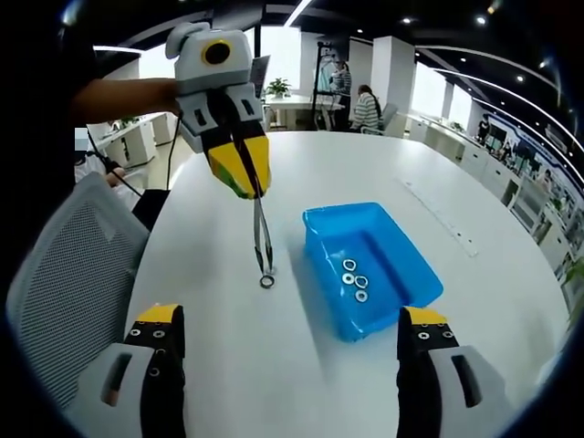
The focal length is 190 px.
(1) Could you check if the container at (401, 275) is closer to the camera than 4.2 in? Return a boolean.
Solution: false
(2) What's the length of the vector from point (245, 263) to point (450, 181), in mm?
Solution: roughly 712 mm
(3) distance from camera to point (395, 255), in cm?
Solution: I'd say 23.5 cm.
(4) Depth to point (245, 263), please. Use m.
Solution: Maybe 0.248 m.
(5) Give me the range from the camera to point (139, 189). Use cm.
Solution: Approximately 72.7 cm.
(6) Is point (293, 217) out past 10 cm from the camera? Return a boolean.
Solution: true
